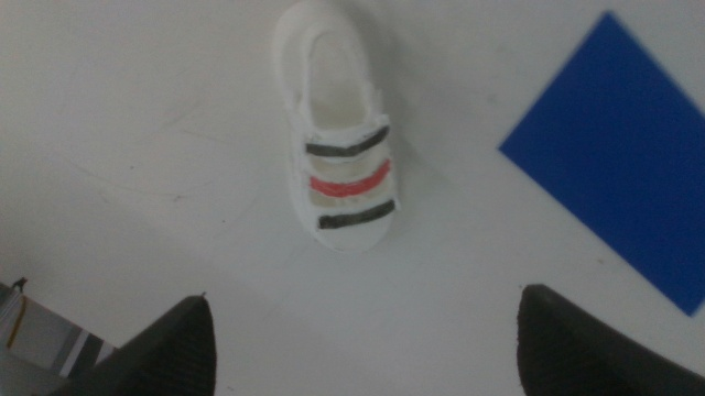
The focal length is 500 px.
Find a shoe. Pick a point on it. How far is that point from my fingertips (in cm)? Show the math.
Where the fingertips would meet: at (373, 320), depth ≈ 11.9 cm
Shoe: at (342, 166), depth ≈ 24.4 cm
Ahead = object depth - fingertip depth = 24.4 - 11.9 = 12.5 cm
Right of the fingertips ≈ -1.2 cm
Down from the fingertips ≈ -4.5 cm
Straight-line distance = sqrt(ahead^2 + right^2 + down^2) = sqrt(12.5^2 + (-1.2)^2 + (-4.5)^2) = 13.3 cm
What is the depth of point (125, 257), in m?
0.271
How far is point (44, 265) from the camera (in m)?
0.265
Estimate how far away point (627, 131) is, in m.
0.304
